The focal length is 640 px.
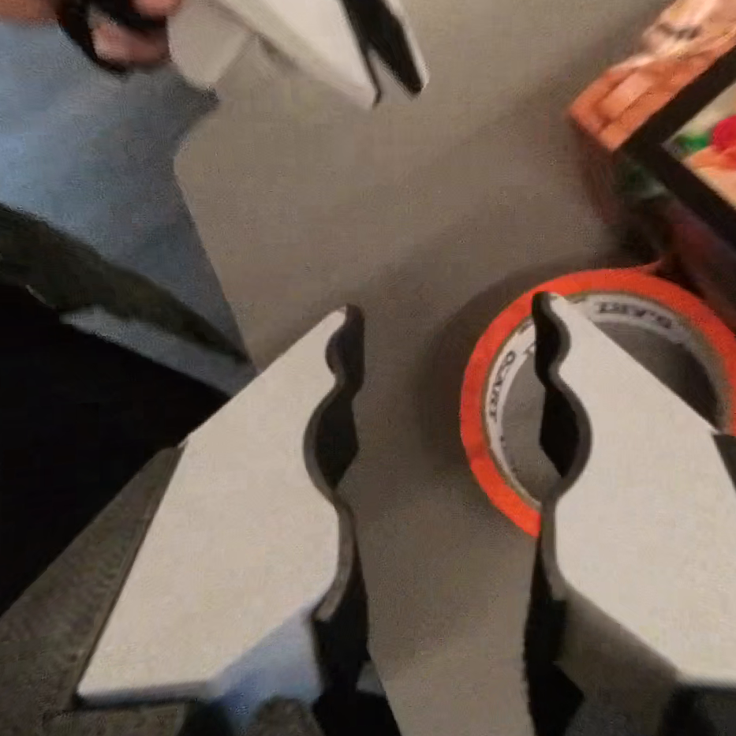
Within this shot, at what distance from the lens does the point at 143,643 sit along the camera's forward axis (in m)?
0.071

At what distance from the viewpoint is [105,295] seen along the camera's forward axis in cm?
34.8

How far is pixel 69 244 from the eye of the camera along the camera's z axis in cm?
34.2

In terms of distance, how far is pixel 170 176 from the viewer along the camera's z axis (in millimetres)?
1523

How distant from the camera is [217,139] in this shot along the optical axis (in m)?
0.346

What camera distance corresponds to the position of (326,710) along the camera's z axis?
230 mm

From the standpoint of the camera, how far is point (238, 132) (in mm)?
342

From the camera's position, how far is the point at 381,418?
25.3cm

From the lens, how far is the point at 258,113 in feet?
1.115
